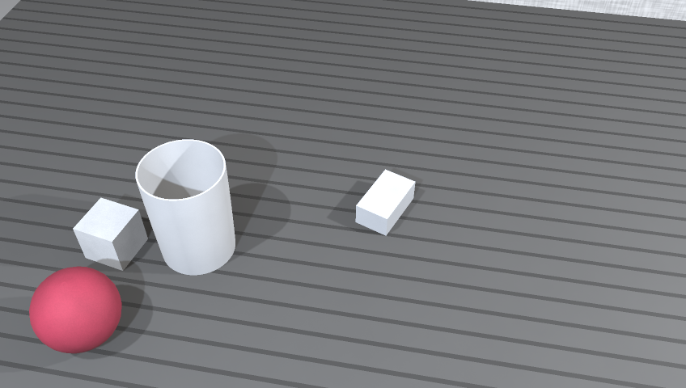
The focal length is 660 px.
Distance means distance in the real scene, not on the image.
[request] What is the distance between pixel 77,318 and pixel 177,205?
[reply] 0.096 m
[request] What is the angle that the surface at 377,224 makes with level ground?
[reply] 90 deg
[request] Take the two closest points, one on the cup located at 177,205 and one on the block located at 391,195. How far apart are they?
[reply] 0.098 m
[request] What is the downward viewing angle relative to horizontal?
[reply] 46 deg
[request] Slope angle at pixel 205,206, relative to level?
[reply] 89 deg
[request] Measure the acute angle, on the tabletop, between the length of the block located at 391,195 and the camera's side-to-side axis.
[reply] 59 deg
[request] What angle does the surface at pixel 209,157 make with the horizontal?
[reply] 89 deg
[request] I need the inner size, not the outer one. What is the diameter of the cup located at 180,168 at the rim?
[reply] 0.060 m
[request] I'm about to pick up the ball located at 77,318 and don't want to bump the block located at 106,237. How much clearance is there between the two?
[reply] 0.028 m
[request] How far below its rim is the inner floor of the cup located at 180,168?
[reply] 0.082 m
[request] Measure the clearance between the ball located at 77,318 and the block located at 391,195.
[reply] 0.191 m
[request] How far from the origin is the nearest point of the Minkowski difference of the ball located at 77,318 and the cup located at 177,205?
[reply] 0.045 m
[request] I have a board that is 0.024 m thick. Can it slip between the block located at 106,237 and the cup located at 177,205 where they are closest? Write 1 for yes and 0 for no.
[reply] 0
